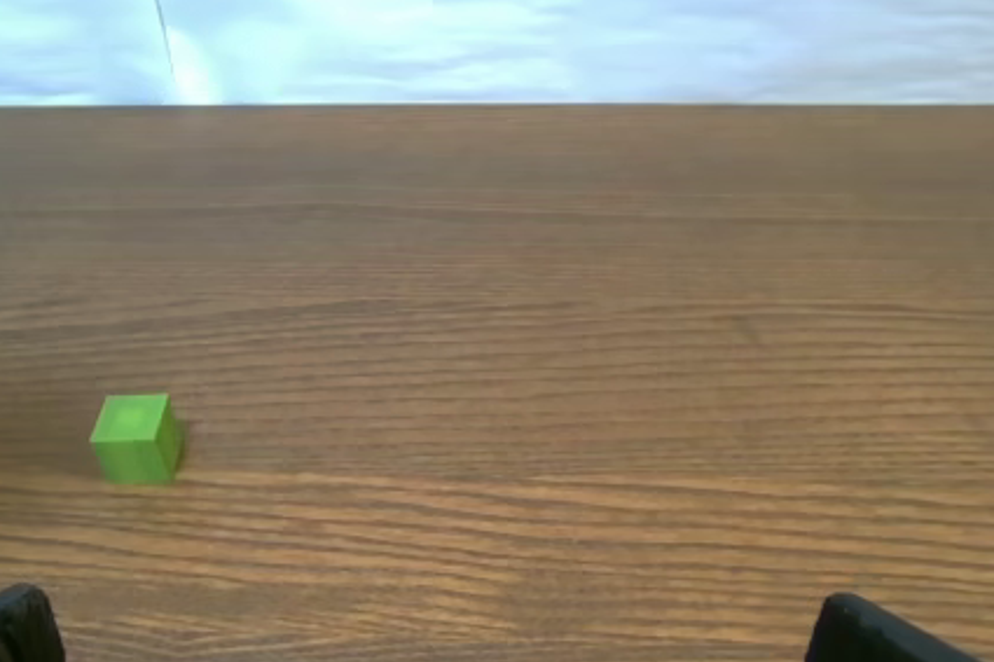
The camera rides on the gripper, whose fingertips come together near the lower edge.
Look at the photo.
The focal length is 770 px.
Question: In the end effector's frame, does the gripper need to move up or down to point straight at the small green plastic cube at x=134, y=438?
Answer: Down.

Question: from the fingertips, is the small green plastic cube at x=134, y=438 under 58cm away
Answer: Yep.

